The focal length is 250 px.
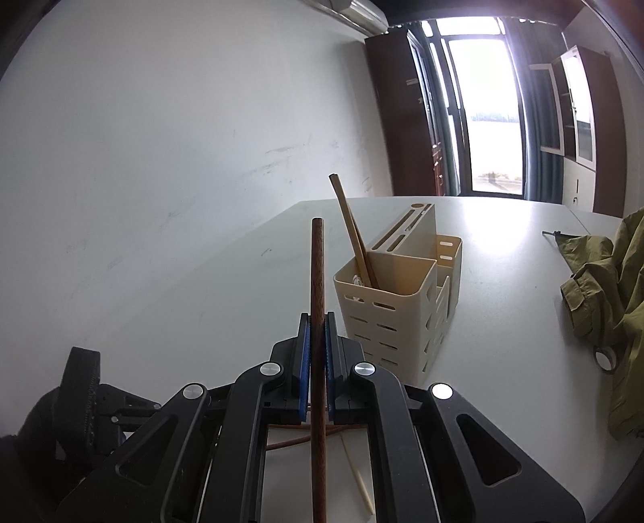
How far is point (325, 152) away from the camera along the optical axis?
1.337 m

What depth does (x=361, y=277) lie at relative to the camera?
233mm

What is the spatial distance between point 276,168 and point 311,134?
35.1cm

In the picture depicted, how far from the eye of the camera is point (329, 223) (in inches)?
30.75

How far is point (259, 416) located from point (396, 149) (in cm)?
232.7

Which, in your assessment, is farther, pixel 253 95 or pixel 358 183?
pixel 358 183

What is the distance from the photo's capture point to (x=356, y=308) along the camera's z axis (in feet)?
0.661

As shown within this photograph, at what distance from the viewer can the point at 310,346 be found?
0.338 ft

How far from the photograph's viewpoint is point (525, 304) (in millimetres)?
294

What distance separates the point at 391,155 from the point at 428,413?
7.653ft

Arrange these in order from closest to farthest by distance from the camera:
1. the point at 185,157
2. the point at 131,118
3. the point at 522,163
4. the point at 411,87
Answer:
the point at 131,118 < the point at 185,157 < the point at 411,87 < the point at 522,163

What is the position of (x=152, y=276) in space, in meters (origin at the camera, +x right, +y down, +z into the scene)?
(-0.553, 0.044, 0.680)

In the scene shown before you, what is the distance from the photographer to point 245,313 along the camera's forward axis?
0.472 m

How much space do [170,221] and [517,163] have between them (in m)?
3.394

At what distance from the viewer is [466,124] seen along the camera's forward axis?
2231mm

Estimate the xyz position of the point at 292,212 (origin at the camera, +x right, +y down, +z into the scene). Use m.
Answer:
(-0.120, -0.214, 1.012)

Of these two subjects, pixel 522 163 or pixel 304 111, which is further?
pixel 522 163

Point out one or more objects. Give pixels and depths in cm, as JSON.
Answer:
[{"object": "cream slotted utensil holder", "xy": [392, 305], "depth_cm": 17.5}]
